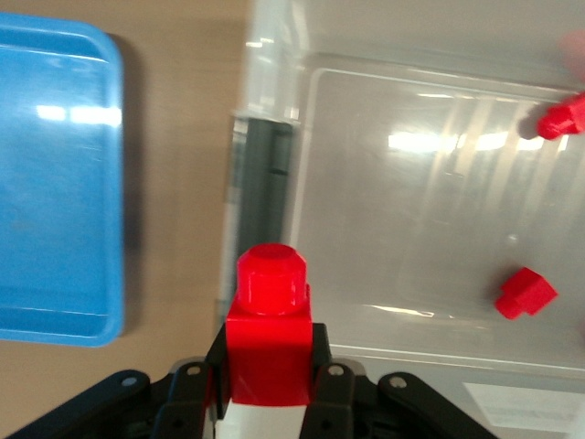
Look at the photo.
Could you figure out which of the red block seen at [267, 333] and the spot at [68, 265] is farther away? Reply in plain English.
It would be the spot at [68, 265].
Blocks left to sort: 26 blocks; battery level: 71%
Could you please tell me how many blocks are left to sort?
There are 26 blocks left to sort.
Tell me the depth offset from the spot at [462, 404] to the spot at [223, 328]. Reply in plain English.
Estimated -0.256 m.
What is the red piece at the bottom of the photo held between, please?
Between the black gripper fingers.
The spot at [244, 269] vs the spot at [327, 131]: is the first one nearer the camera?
yes
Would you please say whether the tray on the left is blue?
Yes, it is blue.
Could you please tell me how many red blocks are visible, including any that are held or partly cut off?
There are three red blocks visible.
